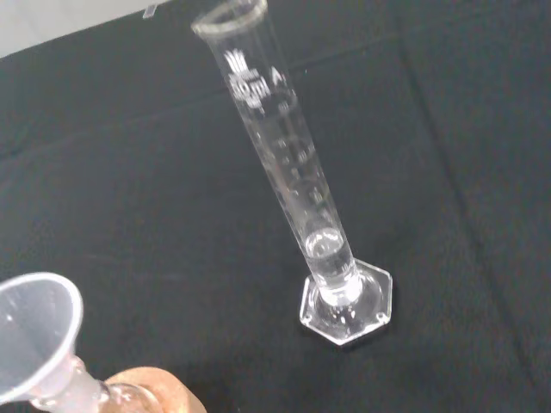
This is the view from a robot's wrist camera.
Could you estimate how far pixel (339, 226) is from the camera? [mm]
I'd estimate 278 millimeters.

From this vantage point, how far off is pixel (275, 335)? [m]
About 0.326 meters.

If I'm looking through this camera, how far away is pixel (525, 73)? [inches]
Approximately 16.9 inches.

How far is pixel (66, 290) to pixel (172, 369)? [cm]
About 13.0 centimeters.

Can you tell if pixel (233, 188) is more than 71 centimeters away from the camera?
No.

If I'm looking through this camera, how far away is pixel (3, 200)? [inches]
Its depth is about 21.8 inches.

